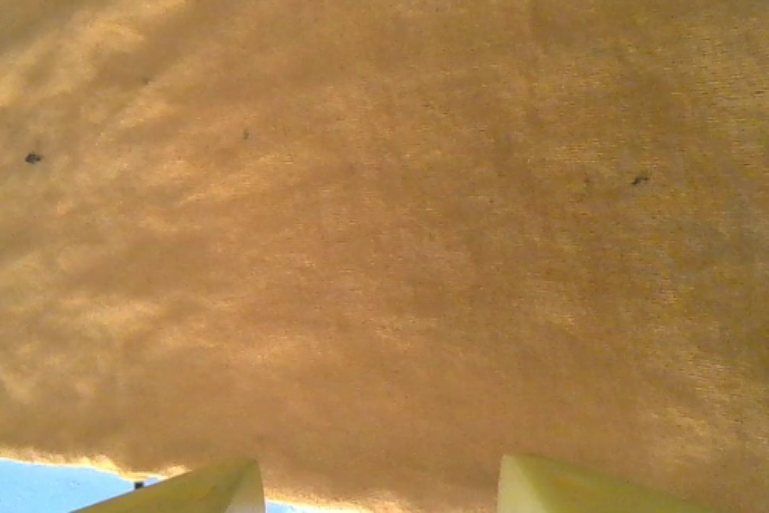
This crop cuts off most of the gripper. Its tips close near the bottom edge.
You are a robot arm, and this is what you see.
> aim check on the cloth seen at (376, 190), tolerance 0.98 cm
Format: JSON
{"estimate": false}
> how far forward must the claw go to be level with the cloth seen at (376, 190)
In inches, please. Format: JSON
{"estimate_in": 2.8}
